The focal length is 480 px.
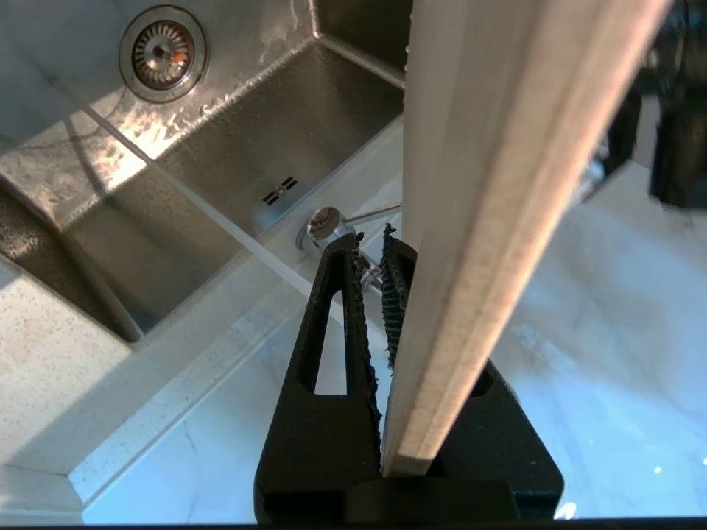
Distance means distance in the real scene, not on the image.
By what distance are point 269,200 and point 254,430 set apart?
0.285 m

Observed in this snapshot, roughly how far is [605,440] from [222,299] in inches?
18.54

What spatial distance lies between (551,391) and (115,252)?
55.3 cm

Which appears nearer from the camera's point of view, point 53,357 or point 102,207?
point 53,357

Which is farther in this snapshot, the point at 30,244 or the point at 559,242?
the point at 559,242

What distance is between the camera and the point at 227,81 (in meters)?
0.650

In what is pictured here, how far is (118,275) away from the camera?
1.824 feet

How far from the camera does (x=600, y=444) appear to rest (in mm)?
542

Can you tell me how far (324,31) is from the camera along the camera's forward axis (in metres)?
0.709

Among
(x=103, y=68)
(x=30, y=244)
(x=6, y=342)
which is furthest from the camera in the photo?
(x=103, y=68)

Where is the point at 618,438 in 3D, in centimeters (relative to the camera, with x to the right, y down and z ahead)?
(29.7, 19.5, 54.4)

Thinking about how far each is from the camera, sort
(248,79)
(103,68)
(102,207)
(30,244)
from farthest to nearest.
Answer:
(248,79) > (102,207) > (103,68) > (30,244)

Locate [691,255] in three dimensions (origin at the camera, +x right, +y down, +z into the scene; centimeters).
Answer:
(45.0, -1.2, 65.0)

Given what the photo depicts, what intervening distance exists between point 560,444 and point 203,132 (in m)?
0.599

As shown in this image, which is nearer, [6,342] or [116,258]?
[6,342]

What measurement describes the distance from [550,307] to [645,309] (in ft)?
0.382

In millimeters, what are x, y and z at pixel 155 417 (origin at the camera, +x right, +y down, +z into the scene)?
(-245, 188, 568)

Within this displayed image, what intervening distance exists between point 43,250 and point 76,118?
158mm

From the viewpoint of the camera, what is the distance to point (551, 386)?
1.887 feet

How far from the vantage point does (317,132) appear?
0.649 metres

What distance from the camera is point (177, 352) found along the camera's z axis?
561 millimetres

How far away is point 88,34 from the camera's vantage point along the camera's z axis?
474 millimetres

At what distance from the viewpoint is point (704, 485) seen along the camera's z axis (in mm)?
516
